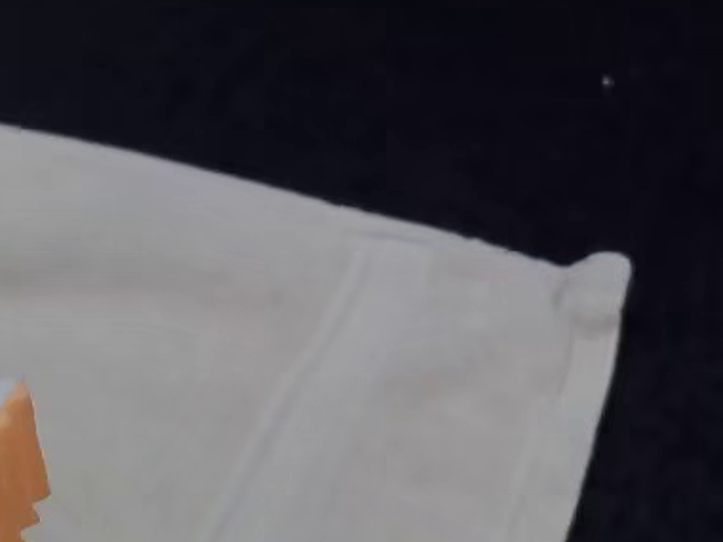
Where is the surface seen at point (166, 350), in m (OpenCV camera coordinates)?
(-0.057, 0.023, 0.302)

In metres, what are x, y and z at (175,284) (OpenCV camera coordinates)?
(-0.056, 0.004, 0.316)

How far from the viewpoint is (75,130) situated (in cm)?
36.2

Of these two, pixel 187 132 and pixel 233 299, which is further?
pixel 187 132

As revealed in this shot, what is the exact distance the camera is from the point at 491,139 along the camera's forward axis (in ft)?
1.124

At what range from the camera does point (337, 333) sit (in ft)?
0.984

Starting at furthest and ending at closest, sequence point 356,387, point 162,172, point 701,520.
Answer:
point 162,172 → point 356,387 → point 701,520

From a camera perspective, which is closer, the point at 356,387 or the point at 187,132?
the point at 356,387

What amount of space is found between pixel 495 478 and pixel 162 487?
0.089 metres

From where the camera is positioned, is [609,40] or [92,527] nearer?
[92,527]

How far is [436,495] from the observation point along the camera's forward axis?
268mm

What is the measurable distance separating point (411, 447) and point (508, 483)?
28mm

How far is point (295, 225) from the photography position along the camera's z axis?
1.068 ft

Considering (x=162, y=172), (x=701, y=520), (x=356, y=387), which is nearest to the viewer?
(x=701, y=520)

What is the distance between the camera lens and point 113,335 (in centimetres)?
30.7

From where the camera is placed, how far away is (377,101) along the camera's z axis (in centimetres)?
35.7

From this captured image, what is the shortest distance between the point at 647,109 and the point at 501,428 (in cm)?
13.2

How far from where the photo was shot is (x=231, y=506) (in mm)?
271

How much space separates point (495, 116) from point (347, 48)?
6.4 centimetres

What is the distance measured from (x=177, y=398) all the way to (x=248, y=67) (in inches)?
5.39

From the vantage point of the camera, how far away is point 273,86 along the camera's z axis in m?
0.366

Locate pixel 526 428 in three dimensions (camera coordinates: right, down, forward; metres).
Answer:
(0.044, 0.042, 0.277)

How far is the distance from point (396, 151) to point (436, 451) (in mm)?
110
